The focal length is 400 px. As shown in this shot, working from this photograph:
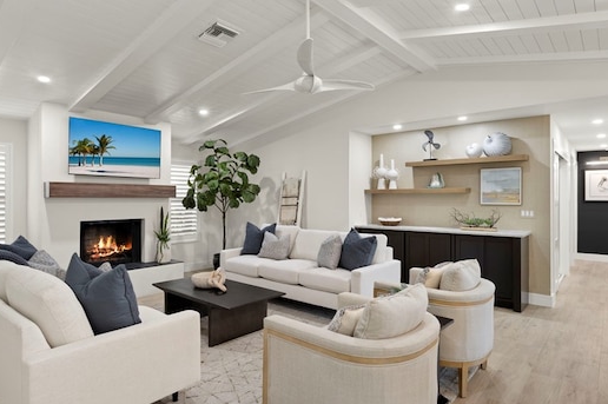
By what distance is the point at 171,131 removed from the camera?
268 inches

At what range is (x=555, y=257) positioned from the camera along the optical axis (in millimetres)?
5630

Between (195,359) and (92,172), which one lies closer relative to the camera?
(195,359)

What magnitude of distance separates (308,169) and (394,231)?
1.87 meters

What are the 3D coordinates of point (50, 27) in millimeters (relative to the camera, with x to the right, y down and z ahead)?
(-2205, -1511, 3335)

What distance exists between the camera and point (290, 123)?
23.3ft

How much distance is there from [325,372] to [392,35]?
12.2 feet

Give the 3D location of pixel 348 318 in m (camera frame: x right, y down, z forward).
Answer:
(0.22, 0.59, 2.02)

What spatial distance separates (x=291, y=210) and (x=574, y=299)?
169 inches

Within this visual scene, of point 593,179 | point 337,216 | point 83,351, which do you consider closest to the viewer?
point 83,351

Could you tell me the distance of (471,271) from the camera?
3.00 metres

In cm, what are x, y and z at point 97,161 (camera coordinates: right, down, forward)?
(-286, -55, 533)

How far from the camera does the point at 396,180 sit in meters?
6.64

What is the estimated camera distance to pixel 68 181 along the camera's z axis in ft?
16.6

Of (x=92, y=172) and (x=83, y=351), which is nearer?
(x=83, y=351)

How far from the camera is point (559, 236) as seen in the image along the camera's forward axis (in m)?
6.24

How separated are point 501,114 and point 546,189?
3.68 feet

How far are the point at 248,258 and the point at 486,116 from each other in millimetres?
3764

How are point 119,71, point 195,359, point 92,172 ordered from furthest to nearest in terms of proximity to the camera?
point 92,172, point 119,71, point 195,359

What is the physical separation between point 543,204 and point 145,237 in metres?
5.65

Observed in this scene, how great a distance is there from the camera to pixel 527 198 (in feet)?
18.0

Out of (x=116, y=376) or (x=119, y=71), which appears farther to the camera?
(x=119, y=71)

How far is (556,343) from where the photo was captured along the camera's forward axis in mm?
3864
